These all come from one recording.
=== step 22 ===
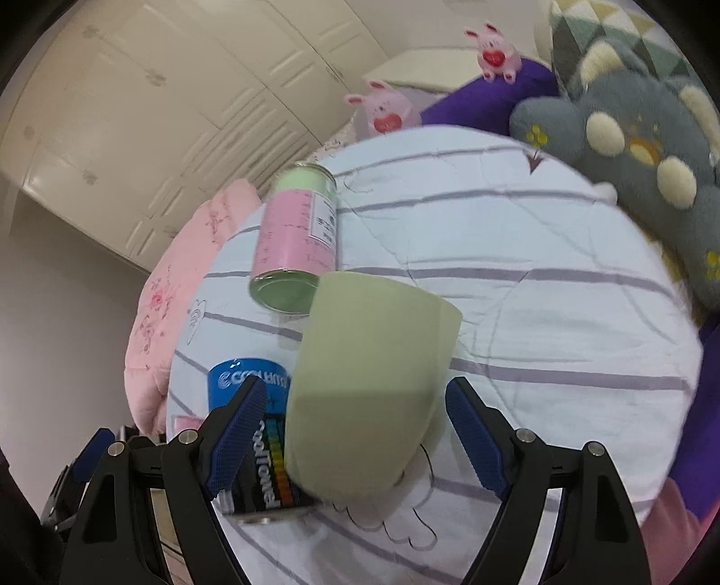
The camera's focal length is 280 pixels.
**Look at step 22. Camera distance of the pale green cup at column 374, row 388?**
99 mm

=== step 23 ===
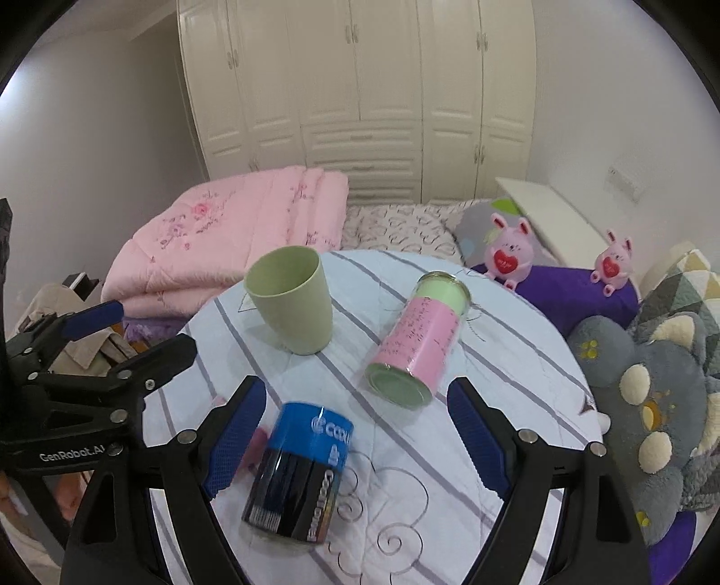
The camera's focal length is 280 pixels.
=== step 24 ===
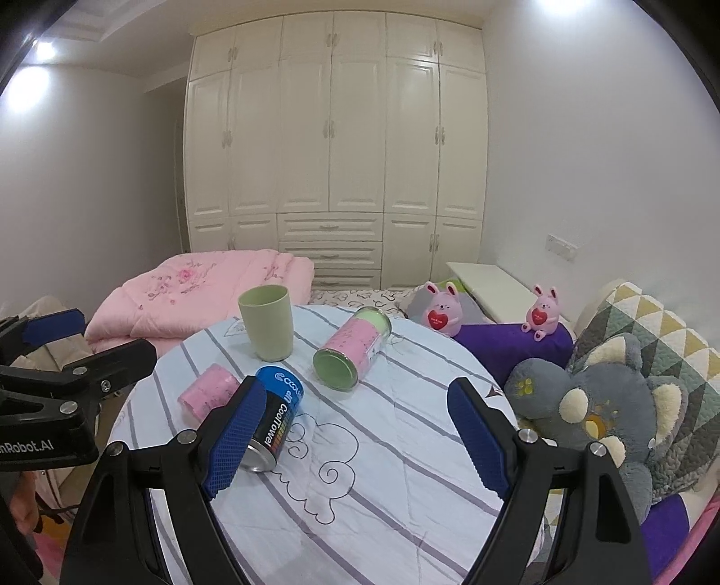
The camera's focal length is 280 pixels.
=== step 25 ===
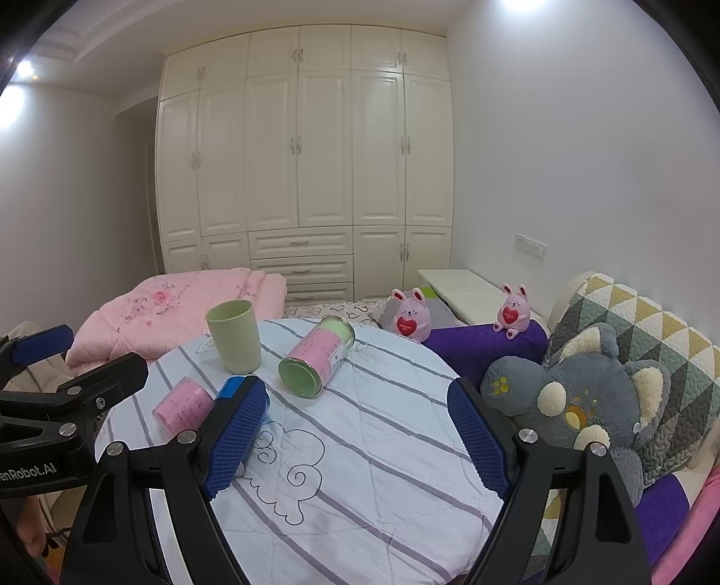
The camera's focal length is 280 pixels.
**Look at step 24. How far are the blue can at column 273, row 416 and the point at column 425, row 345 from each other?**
286 mm

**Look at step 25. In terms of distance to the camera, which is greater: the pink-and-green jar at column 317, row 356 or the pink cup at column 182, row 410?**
the pink-and-green jar

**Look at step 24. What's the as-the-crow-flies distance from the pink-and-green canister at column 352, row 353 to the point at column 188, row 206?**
2213 mm

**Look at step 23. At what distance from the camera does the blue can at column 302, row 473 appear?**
162 mm

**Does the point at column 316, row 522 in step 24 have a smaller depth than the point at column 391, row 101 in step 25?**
yes

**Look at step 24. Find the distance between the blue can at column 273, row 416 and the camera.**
249 mm

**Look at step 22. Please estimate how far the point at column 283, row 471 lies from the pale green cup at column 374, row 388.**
91 mm

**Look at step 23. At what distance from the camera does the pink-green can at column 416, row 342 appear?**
228 mm

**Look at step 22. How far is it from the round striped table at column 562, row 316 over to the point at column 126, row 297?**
3531 mm

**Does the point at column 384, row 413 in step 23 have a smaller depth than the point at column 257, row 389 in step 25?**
no

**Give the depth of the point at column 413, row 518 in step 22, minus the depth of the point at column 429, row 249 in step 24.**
-1917 mm

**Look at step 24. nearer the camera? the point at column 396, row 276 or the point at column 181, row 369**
the point at column 181, row 369

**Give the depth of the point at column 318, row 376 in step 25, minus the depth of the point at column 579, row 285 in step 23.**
-187 mm

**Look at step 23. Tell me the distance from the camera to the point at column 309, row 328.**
270 mm

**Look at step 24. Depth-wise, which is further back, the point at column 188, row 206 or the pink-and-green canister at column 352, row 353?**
the point at column 188, row 206

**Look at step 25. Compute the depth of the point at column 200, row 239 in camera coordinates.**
1874 mm

